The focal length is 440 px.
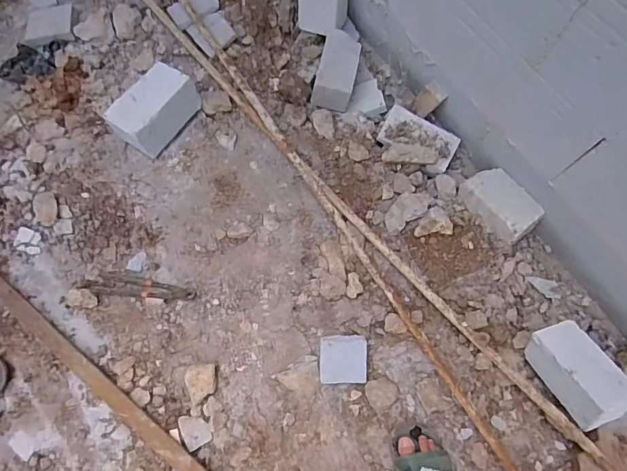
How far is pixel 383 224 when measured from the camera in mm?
1123

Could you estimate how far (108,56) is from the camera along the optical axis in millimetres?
1255

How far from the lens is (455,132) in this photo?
1180 mm

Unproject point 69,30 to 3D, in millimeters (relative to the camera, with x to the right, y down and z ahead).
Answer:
(-693, -582, 1250)

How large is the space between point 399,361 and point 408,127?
0.59 metres

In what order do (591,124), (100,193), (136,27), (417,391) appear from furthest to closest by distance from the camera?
(136,27) > (100,193) > (417,391) > (591,124)

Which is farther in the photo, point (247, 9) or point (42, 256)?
point (247, 9)

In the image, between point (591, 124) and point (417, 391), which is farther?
point (417, 391)

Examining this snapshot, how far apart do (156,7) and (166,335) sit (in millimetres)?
921

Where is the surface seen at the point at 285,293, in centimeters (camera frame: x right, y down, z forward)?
(-6.5, 13.3, 102.0)

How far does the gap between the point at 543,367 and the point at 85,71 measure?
55.47 inches

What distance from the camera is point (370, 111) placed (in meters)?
1.23

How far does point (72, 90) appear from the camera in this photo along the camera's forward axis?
121.4 centimetres

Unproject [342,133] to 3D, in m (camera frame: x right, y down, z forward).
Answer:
(0.074, -0.263, 1.133)

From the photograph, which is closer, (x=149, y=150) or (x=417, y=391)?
(x=417, y=391)

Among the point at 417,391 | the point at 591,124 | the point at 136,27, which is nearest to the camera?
the point at 591,124

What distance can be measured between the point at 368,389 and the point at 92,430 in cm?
59.1

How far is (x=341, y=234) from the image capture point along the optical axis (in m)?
1.06

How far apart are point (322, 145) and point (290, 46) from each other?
0.41 m

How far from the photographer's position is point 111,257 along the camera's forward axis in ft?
3.45

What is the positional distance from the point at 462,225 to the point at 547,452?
1.811 ft

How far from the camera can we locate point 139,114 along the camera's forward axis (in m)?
1.03

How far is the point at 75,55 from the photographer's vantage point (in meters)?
1.24
